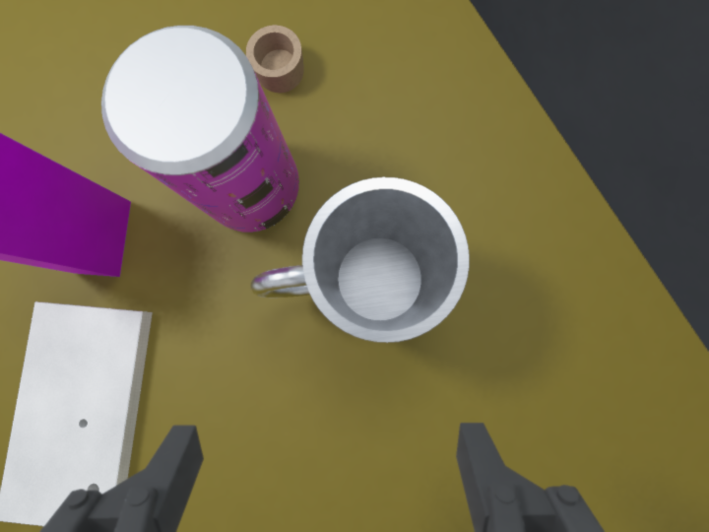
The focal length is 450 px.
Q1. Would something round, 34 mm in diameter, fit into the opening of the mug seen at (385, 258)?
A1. Yes.

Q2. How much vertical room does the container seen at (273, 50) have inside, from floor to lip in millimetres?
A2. Roughly 17 mm.

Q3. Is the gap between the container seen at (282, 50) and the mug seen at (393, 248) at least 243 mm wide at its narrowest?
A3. No.

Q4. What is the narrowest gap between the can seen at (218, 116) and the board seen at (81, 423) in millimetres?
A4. Roughly 73 mm.

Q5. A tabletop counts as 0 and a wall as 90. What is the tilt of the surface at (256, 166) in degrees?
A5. Roughly 90 deg.

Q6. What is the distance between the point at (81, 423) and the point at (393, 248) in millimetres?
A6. Roughly 222 mm.

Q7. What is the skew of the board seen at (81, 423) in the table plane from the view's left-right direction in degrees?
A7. Roughly 85 deg.

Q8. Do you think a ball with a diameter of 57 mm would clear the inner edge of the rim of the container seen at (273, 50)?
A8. No.

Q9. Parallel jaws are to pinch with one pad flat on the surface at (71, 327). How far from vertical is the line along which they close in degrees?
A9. Roughly 0 deg.

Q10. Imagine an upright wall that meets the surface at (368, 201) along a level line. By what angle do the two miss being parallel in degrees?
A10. Roughly 2 deg.

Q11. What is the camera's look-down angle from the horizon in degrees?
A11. Roughly 82 deg.

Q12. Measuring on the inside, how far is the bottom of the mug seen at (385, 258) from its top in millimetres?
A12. Roughly 88 mm.

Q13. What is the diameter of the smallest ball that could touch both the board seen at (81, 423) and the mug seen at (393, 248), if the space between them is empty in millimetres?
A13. Roughly 87 mm.

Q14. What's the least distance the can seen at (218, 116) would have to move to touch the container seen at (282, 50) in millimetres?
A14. Roughly 34 mm.

